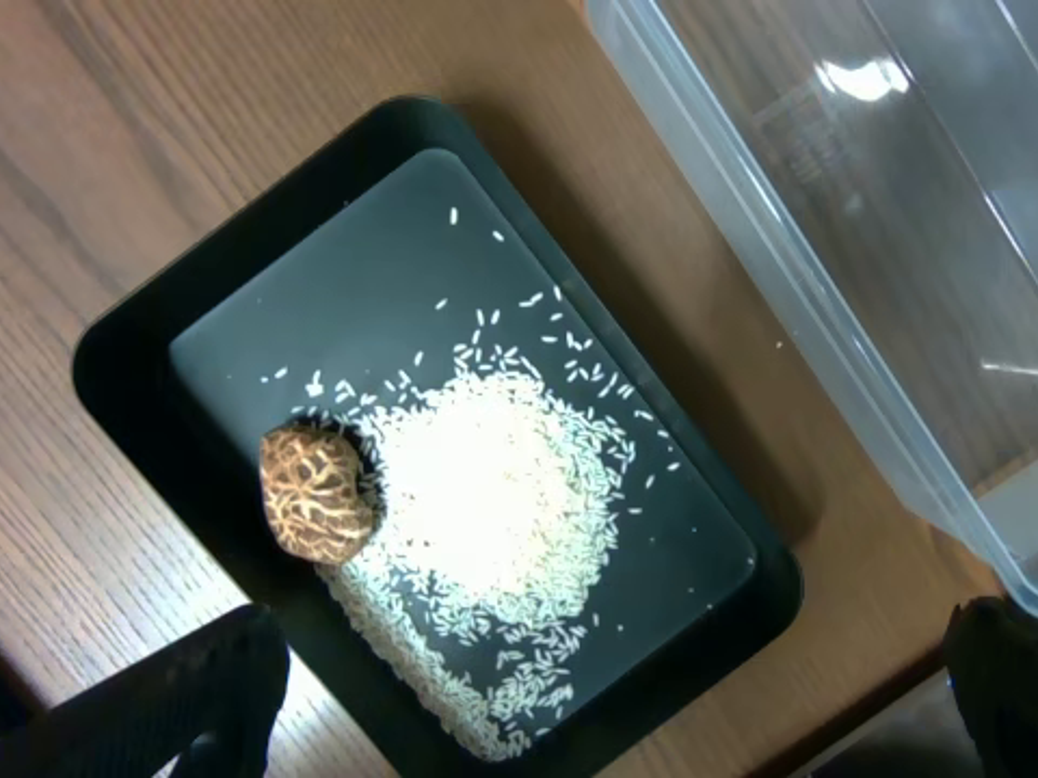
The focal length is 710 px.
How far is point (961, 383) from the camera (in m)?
0.337
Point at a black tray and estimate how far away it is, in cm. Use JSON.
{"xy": [232, 316], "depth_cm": 31.2}
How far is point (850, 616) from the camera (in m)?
0.342
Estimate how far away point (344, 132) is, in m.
0.284
